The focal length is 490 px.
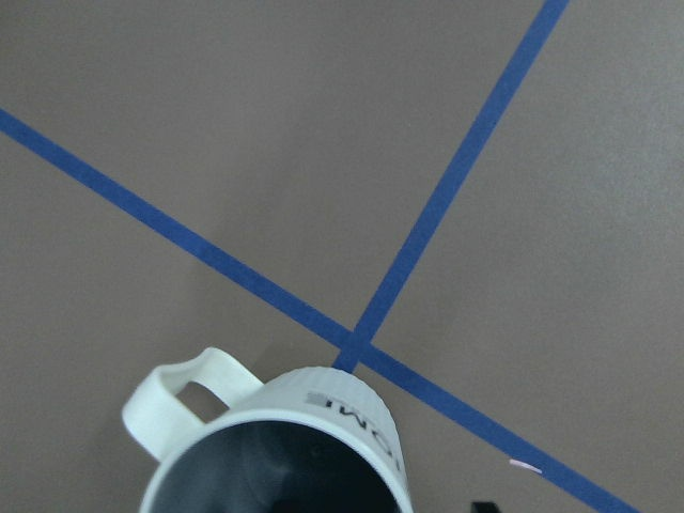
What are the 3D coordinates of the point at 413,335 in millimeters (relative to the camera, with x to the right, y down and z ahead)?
(33, 38, 235)

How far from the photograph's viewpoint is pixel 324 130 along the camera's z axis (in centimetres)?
24.5

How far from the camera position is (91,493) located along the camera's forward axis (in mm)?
242

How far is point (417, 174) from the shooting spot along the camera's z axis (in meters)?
0.240

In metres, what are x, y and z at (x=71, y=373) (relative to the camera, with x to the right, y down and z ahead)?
(-0.136, 0.059, 0.247)

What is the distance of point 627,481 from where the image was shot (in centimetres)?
22.3

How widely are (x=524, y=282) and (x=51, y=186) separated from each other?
9.50 inches

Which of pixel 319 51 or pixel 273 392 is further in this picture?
pixel 319 51

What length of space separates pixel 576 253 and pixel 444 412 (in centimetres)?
9.7

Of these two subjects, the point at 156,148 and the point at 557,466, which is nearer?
the point at 557,466

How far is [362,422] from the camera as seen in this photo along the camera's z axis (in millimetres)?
177

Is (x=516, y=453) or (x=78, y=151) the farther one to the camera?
(x=78, y=151)

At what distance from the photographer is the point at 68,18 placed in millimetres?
259

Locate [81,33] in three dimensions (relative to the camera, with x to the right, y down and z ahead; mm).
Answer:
(-137, -116, 258)

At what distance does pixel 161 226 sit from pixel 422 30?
0.162 m

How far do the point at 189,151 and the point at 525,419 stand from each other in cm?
20.8

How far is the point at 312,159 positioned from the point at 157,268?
0.095 m

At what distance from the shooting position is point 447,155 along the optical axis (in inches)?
9.42

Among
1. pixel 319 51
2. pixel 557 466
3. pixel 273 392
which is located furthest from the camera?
pixel 319 51

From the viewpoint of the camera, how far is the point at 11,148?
10.15 inches

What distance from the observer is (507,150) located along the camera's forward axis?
23.7cm

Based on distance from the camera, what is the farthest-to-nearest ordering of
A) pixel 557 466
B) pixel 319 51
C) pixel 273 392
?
pixel 319 51, pixel 557 466, pixel 273 392
